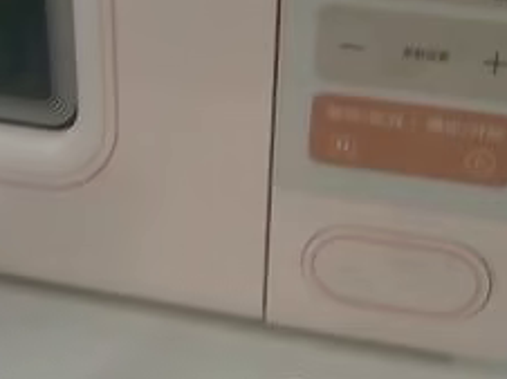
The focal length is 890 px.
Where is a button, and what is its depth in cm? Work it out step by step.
Location: (369, 270)
Edge pixels: (303, 260), (490, 286)
Size in the image = √((490 - 303)² + (286 - 260)²) = 189 px
True size ≈ 5.6 cm
Depth = focal length · true size / size in the image = 890 · 5.6 / 189 = 26.4 cm
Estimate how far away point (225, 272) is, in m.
0.284
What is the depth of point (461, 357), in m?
0.298
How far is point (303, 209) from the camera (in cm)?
26.5
